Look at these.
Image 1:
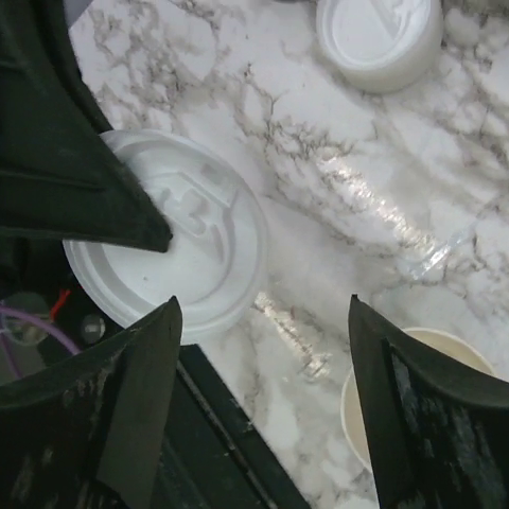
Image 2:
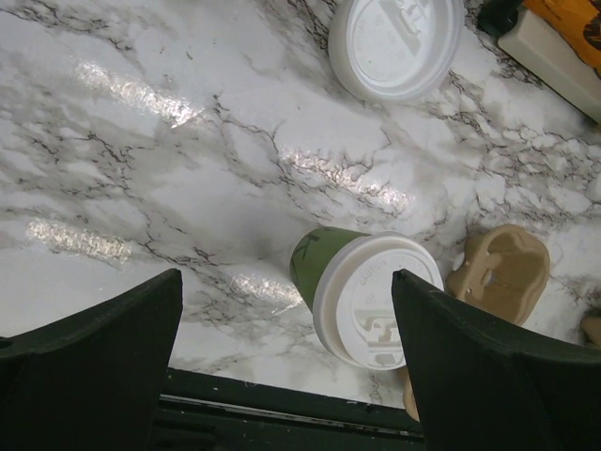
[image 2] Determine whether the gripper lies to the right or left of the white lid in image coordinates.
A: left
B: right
A: left
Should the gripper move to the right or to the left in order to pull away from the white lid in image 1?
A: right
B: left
B: left
